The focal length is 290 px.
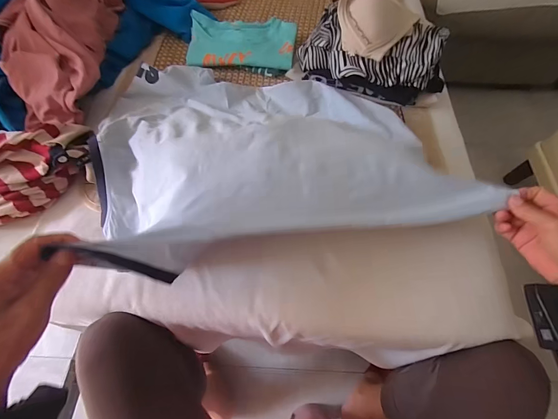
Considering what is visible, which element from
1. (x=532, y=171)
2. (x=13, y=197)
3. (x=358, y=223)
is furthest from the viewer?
(x=532, y=171)

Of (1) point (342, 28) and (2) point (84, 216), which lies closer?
(2) point (84, 216)

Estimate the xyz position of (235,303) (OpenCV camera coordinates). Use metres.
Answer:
(-0.063, 0.136, 0.418)

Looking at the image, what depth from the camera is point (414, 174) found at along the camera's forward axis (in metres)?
0.401

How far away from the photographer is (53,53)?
53.3 cm

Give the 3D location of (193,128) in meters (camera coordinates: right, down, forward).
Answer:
(-0.131, -0.125, 0.442)

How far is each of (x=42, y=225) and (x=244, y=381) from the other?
0.560 m

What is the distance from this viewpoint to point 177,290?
41.5 centimetres

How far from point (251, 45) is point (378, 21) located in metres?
0.261

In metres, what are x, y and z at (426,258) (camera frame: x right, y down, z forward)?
(0.209, 0.070, 0.410)

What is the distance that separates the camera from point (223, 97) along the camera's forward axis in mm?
575

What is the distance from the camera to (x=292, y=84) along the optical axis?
574 mm

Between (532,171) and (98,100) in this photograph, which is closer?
(98,100)

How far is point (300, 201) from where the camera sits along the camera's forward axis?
0.372m

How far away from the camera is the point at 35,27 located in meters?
0.529

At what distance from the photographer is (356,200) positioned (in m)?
0.387

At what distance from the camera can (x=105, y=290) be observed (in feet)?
1.390

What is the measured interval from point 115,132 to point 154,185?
156mm

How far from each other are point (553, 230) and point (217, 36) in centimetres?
68.0

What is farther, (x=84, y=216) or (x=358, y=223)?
(x=84, y=216)

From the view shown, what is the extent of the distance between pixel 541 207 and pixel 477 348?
223 mm

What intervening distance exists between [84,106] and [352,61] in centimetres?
52.7

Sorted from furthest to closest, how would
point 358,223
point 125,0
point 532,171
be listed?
point 532,171 → point 125,0 → point 358,223
